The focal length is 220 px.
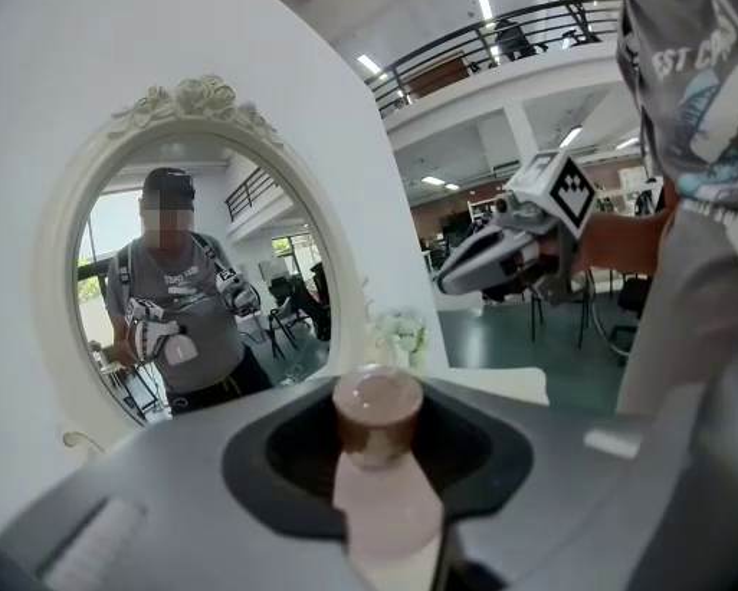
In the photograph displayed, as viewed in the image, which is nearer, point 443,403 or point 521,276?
point 443,403

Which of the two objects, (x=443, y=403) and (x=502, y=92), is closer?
(x=443, y=403)

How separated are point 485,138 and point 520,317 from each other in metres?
2.60

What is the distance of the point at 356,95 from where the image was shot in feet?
2.33

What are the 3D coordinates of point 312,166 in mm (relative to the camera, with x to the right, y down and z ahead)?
(-135, -306, 451)

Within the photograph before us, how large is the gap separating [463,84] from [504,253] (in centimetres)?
294.7

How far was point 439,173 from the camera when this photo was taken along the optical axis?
145.71 inches

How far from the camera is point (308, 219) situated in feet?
1.50

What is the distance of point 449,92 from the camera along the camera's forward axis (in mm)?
1800

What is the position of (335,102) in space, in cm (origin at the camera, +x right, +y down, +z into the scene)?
(-11.4, -65.2, 56.6)

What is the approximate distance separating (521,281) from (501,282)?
0.232 ft

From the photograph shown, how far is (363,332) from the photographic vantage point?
1.769 ft

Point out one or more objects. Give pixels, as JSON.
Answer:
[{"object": "container", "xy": [381, 478]}]

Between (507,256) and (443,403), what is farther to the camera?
(507,256)

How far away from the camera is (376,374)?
0.300 feet

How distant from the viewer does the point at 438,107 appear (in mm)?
1951

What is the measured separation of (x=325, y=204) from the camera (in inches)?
17.69

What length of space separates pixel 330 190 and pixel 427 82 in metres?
3.01
